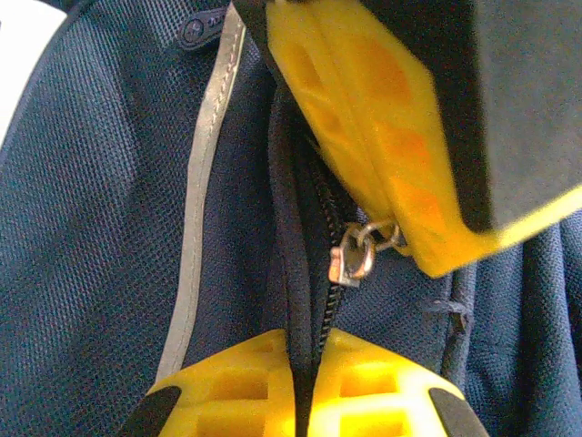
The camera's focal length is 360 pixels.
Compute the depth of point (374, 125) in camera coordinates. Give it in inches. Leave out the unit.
2.2
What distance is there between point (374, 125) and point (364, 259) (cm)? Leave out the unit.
3.1
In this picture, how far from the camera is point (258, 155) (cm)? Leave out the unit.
11.9
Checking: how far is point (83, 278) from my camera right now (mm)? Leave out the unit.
129
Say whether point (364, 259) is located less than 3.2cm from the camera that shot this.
no
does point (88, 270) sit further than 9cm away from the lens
yes
